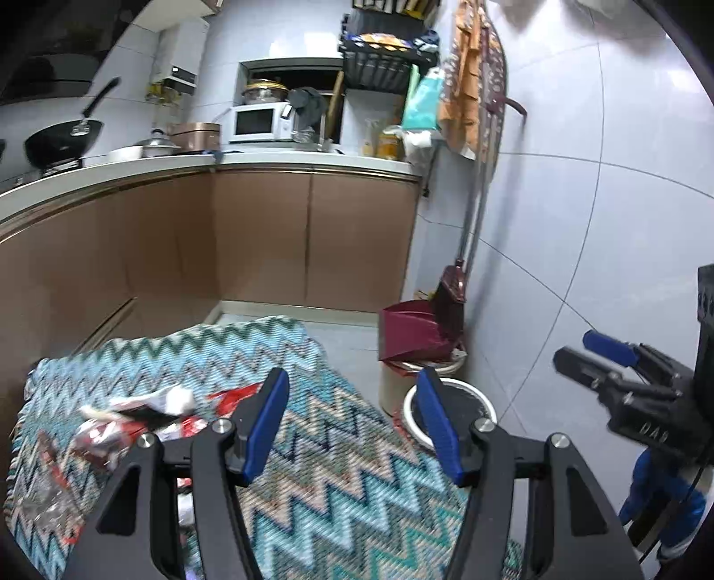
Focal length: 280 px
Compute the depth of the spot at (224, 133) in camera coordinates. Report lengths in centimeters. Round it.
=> Its depth is about 134 cm.
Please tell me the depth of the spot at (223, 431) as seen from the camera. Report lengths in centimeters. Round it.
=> Looks like 7 cm.
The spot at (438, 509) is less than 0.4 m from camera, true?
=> Yes
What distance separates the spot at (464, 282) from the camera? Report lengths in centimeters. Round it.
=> 70 cm from the camera.
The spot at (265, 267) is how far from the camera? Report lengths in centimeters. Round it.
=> The depth is 122 cm.
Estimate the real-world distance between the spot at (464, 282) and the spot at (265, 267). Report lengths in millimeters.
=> I'd say 887 mm.
